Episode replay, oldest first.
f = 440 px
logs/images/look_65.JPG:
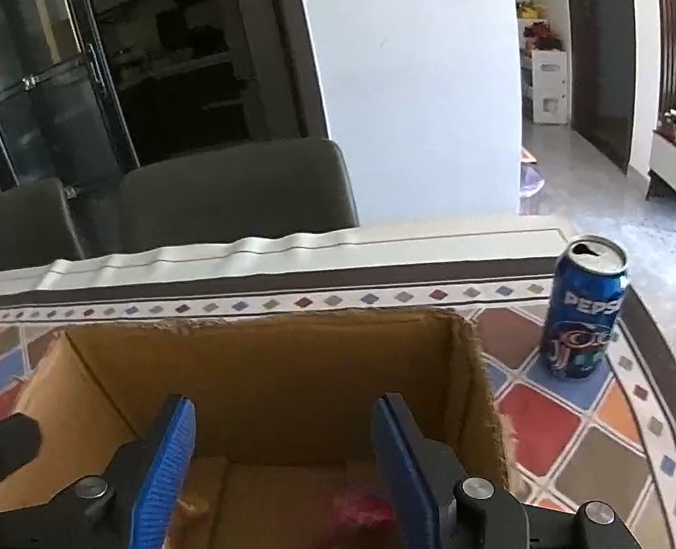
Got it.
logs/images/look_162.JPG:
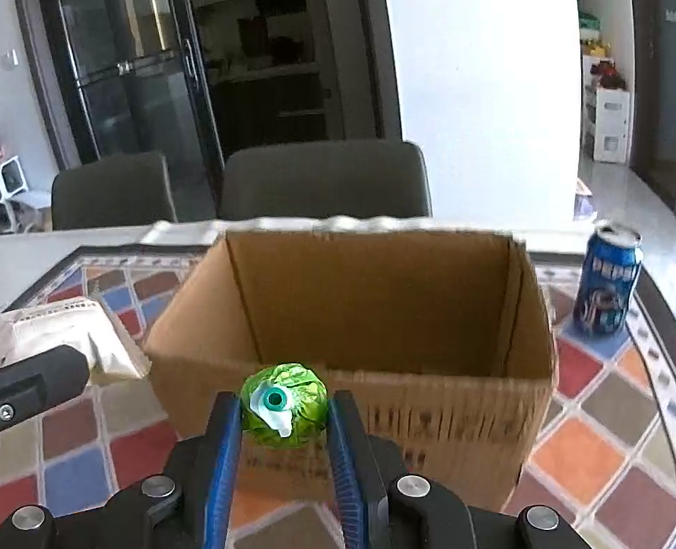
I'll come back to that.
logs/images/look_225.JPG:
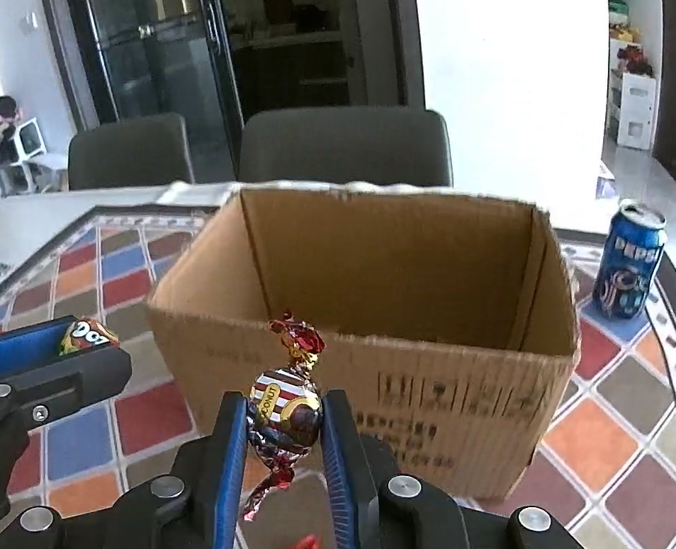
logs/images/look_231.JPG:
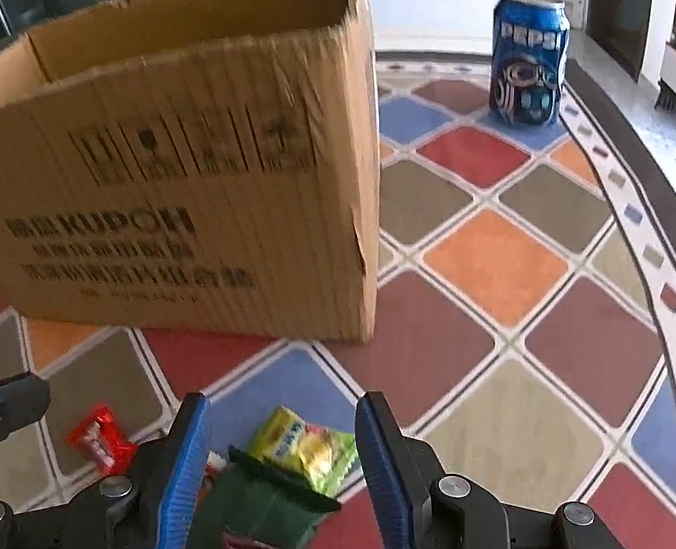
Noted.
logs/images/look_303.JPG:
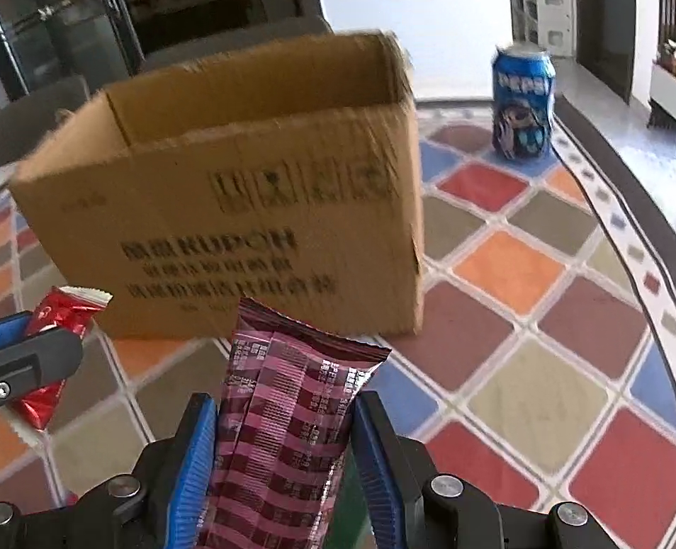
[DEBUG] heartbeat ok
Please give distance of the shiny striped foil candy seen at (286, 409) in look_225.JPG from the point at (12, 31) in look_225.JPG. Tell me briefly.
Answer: Approximately 93.7 inches.
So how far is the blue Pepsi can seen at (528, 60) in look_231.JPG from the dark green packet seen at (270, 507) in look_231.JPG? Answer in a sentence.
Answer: The distance is about 13.0 inches.
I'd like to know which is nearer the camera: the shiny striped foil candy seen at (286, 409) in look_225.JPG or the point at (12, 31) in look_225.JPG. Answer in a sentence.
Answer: The shiny striped foil candy seen at (286, 409) in look_225.JPG is closer.
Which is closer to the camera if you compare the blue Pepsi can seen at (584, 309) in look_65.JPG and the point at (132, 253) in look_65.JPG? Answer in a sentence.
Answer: The blue Pepsi can seen at (584, 309) in look_65.JPG is closest.
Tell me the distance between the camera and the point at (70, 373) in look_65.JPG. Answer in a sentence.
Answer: I'd say 8.9 inches.
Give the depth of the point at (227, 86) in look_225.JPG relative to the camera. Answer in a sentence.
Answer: It's roughly 60.0 inches from the lens.
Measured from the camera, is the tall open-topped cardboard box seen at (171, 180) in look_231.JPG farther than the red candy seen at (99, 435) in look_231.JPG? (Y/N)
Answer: N
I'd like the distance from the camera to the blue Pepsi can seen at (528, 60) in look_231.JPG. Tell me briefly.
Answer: Depth: 11.0 inches.
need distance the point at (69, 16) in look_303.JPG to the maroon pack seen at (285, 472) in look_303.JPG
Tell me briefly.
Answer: Close to 74.9 inches.
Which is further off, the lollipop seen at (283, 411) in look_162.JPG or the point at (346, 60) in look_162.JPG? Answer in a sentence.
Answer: I think the point at (346, 60) in look_162.JPG.
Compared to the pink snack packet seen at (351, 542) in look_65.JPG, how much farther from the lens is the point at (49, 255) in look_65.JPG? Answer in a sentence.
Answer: The point at (49, 255) in look_65.JPG is farther by 19.3 inches.
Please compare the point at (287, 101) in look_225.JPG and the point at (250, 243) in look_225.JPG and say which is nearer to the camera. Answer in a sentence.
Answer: The nearer one is the point at (250, 243) in look_225.JPG.
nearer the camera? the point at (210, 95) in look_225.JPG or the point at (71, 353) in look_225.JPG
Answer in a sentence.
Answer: It looks like the point at (71, 353) in look_225.JPG is nearer.
